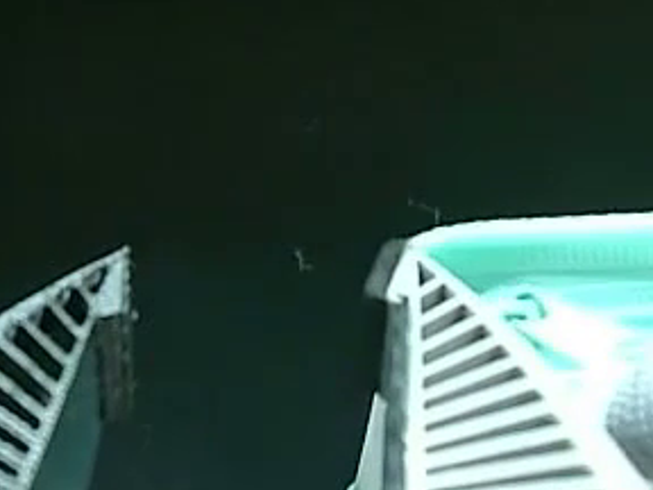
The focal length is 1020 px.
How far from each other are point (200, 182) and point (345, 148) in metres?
0.058

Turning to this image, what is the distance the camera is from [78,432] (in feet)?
0.386

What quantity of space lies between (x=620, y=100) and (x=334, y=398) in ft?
0.517

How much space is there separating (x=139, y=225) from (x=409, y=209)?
102mm

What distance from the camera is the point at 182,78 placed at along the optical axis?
406mm

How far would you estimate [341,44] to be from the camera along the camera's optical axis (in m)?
0.410

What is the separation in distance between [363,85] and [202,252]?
93 millimetres

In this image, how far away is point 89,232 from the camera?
1.271ft

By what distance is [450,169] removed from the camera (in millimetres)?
393

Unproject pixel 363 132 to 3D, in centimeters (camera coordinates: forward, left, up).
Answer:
(39.9, -1.5, 4.4)

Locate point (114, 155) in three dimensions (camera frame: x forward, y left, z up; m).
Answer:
(0.397, 0.083, 0.035)

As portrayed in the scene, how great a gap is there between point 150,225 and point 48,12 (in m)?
0.107

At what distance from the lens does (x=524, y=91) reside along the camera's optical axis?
0.403 meters

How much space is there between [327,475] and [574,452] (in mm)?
265

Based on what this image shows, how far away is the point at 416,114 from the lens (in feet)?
1.314

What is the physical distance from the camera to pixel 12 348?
115mm

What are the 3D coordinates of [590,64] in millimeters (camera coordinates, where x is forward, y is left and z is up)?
(405, -102, 70)

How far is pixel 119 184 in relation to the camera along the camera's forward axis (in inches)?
15.47
